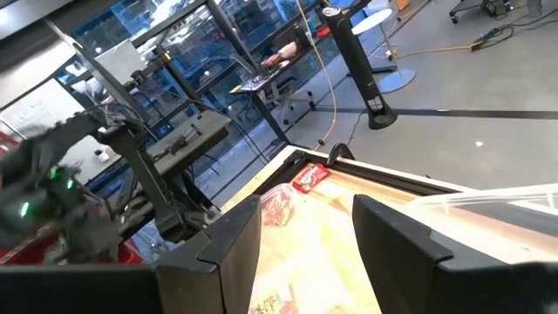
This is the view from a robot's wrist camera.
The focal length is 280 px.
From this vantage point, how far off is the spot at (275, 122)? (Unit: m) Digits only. 3.053
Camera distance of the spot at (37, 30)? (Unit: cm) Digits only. 273.8
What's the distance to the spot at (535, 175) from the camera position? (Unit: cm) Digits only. 139.2
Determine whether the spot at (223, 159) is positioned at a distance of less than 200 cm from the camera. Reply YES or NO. NO
